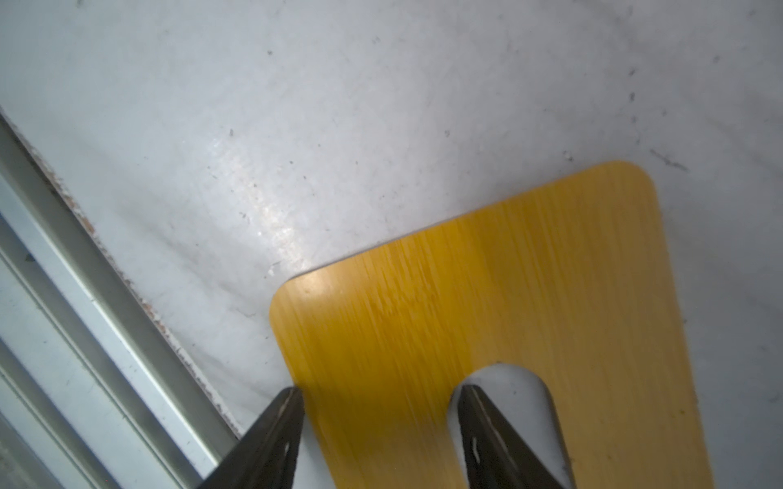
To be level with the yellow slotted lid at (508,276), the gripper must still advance 0.013 m.
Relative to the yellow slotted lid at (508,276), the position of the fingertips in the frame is lower.
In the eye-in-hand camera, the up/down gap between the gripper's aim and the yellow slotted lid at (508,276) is 0.040 m up.
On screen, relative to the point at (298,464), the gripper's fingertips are higher.
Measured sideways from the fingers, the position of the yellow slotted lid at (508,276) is 0.041 m to the right.
